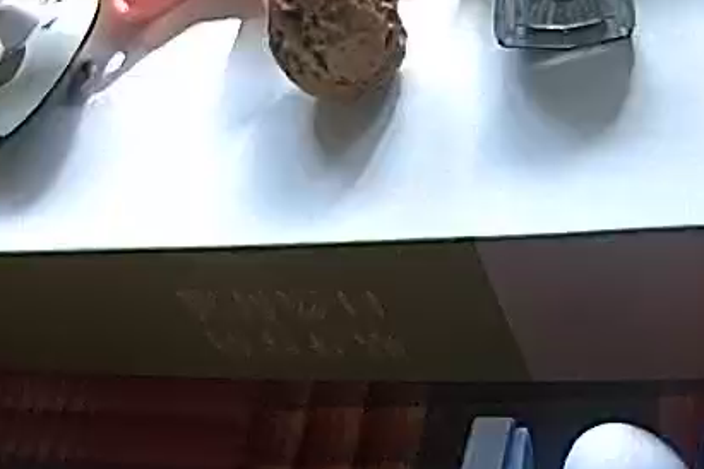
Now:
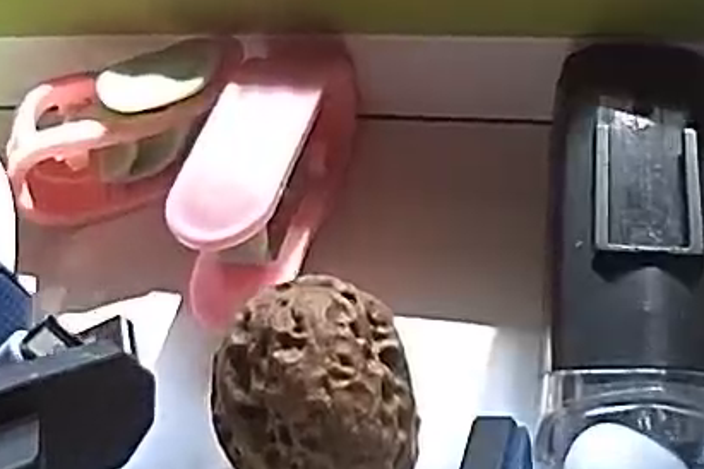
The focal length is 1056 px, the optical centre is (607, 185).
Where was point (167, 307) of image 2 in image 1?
[230, 30]
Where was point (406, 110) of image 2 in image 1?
out of view
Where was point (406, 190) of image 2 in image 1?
out of view
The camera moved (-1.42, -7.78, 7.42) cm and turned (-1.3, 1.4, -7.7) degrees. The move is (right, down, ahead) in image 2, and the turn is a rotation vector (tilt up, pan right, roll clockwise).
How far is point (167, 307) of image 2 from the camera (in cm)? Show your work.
Match in image 1: (230, 30)
Lens distortion: too large to triangulate
Depth ≈ 16.2 cm
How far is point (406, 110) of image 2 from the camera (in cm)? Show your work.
Match in image 1: out of view, so can't triangulate
Depth ≈ 18.0 cm
